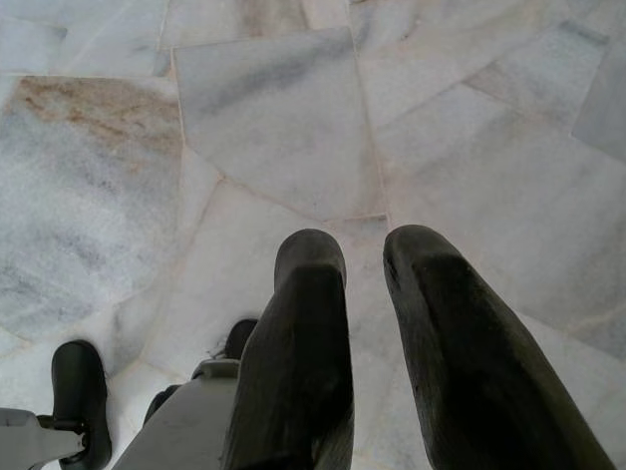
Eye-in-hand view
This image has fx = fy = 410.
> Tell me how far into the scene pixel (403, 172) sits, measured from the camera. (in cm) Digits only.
67.0
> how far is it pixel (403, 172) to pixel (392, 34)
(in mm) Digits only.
249
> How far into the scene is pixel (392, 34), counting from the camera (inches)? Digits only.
27.4
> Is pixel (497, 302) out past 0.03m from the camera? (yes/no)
Yes
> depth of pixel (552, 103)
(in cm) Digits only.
70.8
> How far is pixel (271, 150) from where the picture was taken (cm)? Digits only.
65.7
